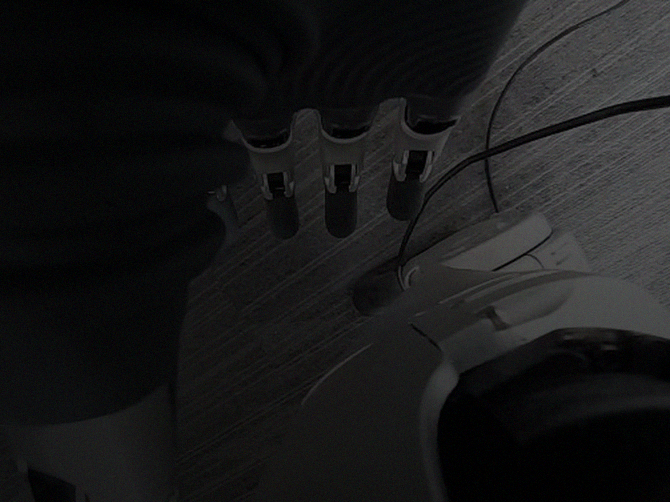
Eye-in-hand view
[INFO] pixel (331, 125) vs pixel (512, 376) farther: Pixel (331, 125)
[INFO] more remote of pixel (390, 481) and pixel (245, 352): Pixel (245, 352)
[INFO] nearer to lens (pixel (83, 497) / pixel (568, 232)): Pixel (83, 497)
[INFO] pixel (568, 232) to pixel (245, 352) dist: 50.8 centimetres
